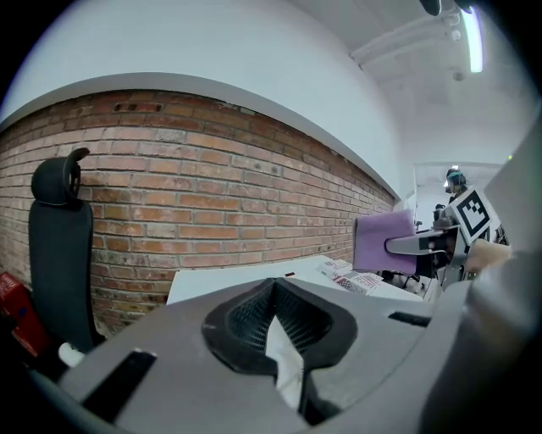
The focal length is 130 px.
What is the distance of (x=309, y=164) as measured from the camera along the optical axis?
0.682m

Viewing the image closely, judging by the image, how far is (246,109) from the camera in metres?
0.472

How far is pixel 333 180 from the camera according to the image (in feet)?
2.625

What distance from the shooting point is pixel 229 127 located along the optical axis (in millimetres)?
456

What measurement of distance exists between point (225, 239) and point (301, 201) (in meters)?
0.432

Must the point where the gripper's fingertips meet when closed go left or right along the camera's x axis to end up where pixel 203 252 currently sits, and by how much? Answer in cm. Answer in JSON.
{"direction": "left", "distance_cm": 28.1}

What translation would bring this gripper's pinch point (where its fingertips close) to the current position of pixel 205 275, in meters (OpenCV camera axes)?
(-0.264, 0.173, 0.322)

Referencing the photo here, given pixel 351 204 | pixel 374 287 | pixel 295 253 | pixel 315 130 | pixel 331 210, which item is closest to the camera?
pixel 374 287

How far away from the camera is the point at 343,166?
33.46 inches

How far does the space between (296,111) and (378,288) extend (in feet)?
2.658

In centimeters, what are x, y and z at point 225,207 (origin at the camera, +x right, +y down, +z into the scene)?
(-18.6, -3.5, 49.2)

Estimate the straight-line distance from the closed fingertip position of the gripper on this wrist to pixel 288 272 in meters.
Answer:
0.485

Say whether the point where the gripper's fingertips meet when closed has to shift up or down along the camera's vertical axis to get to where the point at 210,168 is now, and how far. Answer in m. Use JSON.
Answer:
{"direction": "up", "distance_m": 0.237}

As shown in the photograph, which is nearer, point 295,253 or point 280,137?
point 280,137

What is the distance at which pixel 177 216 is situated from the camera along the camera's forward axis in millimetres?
407

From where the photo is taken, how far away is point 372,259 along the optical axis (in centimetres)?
20.0

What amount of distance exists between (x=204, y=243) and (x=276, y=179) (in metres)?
0.422

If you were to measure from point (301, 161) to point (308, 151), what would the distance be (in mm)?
88

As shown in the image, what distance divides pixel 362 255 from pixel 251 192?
454mm

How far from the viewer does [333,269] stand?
1.692 feet

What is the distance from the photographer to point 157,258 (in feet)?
1.240

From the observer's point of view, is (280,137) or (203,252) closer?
(203,252)

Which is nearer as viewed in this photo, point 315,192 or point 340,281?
point 340,281

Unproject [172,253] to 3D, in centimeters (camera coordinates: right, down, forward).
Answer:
(-38.2, 14.5, 40.6)

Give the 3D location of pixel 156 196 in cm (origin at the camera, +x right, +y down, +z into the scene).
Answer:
(-41.4, -7.1, 36.2)

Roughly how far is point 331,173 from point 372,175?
1.960 ft

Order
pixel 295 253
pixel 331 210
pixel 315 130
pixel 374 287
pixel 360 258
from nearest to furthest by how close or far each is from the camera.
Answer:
pixel 360 258 < pixel 374 287 < pixel 315 130 < pixel 295 253 < pixel 331 210
